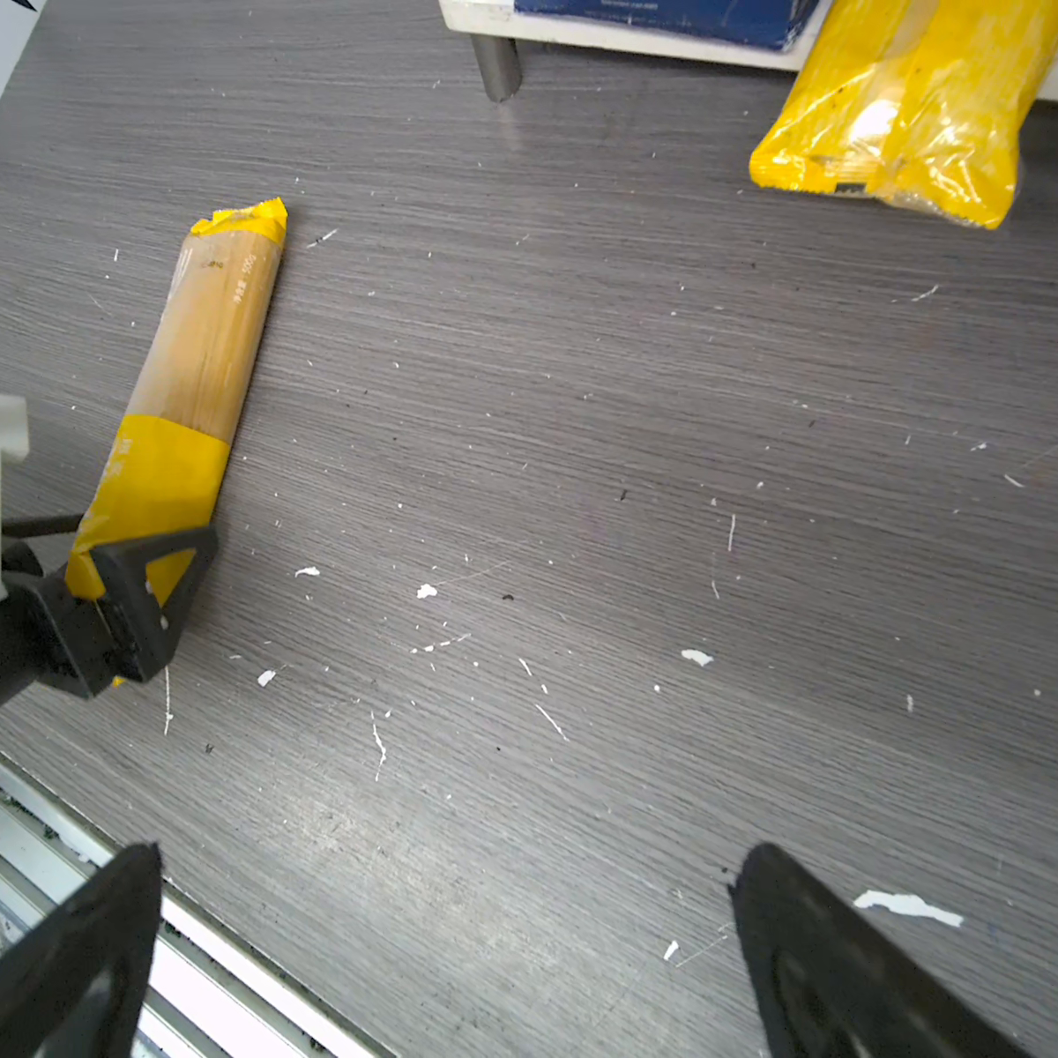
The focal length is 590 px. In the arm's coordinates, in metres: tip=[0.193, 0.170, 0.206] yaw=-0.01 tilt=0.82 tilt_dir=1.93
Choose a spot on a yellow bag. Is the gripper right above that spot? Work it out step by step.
Yellow bag: at (923, 75)
Spot straight below the gripper: (602, 773)
Offset right in the image ~ 0.135 m
Offset up in the image ~ 0.218 m
Image right, in the arm's axes = (cos(yaw), sin(yaw)) = (cos(-0.01), sin(-0.01)) = (1.000, -0.010)
Image up, in the arm's axes = (-sin(yaw), cos(yaw)) = (0.010, 1.000)
Move = offset right * image right + offset up * image up = 0.135 * (1.000, -0.010) + 0.218 * (0.010, 1.000) = (0.137, 0.217) m
New position = tip + move = (0.193, 0.170) + (0.137, 0.217) = (0.330, 0.387) m
Distance to move = sqrt(0.137**2 + 0.217**2) = 0.257 m
Lined up (within 0.02 m)? 0.257 >= 0.02, so no
